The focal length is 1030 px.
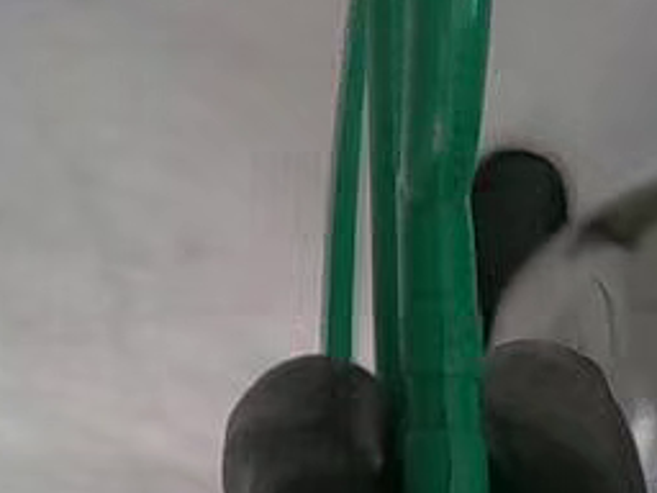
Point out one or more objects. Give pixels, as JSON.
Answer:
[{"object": "green hanger", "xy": [424, 52]}]

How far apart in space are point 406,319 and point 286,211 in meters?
0.536

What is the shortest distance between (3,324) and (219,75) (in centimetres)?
19.6

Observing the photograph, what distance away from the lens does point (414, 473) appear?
7.0 centimetres

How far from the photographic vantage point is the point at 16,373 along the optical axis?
2.027ft

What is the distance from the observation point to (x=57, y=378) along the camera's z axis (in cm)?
61.9

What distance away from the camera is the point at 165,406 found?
62.2 cm

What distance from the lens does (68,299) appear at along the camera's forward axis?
2.014ft

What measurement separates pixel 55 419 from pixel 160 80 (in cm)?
21.3

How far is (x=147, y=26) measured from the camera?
59.6 cm

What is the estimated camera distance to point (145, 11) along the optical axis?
0.595m

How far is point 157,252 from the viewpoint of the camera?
0.612 meters

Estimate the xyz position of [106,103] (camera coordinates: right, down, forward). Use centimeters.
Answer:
(-12.8, -8.0, 60.1)

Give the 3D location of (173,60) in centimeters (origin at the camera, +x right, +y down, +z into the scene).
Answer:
(-8.9, -10.4, 59.8)

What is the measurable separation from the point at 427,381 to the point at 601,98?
545 mm
